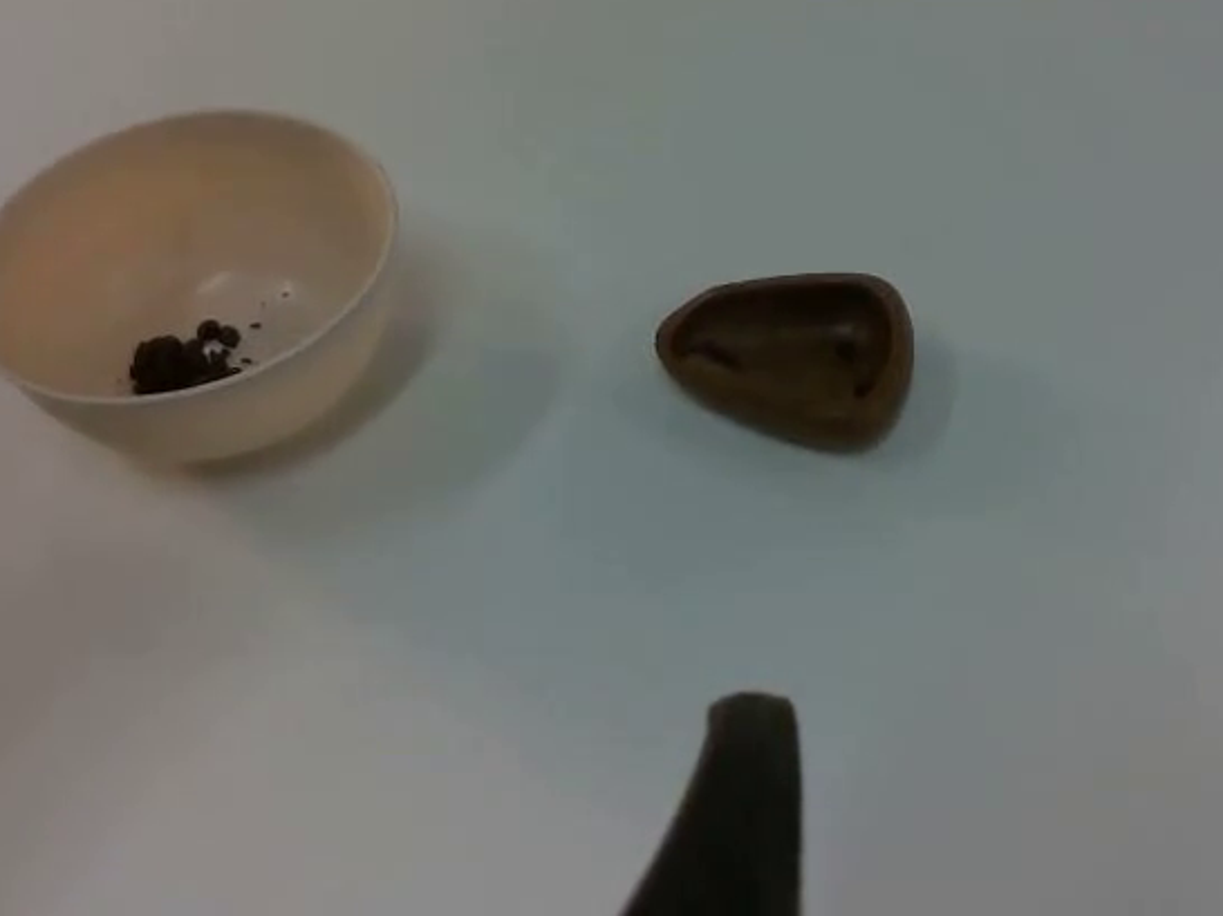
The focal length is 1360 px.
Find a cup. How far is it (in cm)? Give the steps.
Location: (791, 354)
Endpoints: (661, 362), (912, 362)
Size in the image = 912 - 661 = 251 px
Real size ≈ 9.2 cm
Distance = focal length × real size / size in the image = 1360 × 9.2 / 251 = 49.8 cm
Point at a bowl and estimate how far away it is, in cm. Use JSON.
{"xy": [187, 278], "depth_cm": 54.4}
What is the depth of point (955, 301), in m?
0.543
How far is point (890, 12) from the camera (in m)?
0.675
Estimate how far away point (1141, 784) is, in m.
0.410
